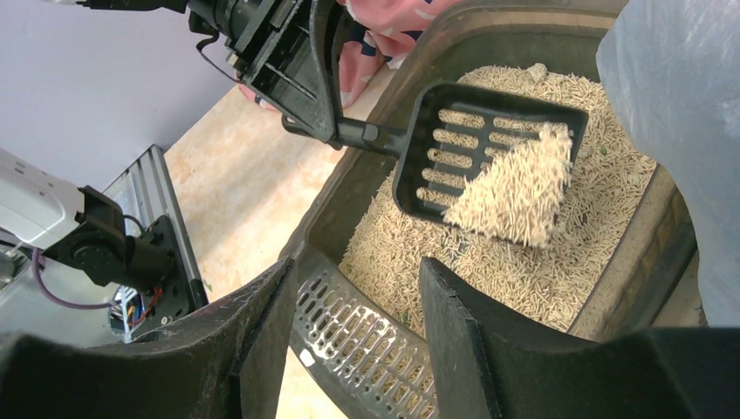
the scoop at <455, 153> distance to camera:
27 cm
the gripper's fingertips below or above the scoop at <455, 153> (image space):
below
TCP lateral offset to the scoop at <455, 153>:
right by 7 cm
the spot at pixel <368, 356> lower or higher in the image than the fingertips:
lower
